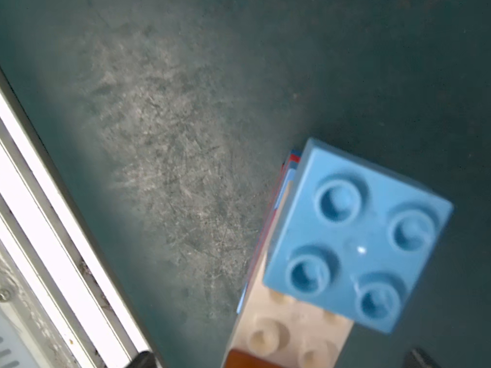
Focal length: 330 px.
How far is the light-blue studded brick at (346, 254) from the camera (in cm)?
7.4
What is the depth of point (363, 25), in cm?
21.0
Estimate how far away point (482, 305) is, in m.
0.241
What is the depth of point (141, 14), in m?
0.215
